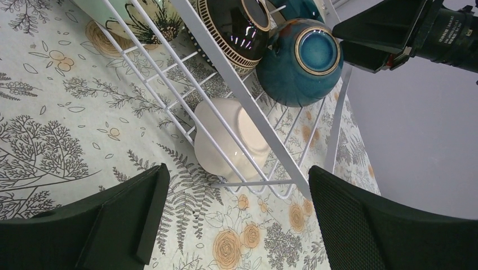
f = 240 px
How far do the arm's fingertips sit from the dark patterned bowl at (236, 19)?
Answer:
The fingertips are 7.0 inches from the dark patterned bowl at (236, 19).
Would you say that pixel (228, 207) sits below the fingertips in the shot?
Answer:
Yes.
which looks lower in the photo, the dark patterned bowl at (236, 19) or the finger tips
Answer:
The finger tips are lower in the photo.
